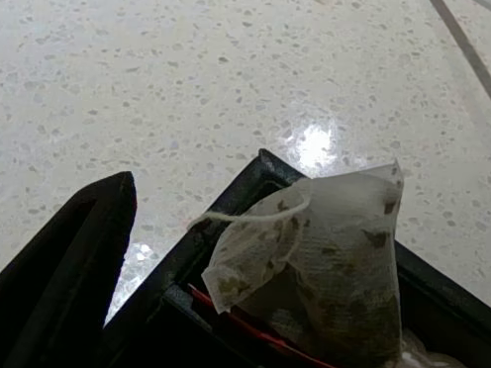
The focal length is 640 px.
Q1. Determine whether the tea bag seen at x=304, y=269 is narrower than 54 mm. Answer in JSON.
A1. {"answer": true}

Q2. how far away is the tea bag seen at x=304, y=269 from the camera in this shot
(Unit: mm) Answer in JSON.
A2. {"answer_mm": 127}

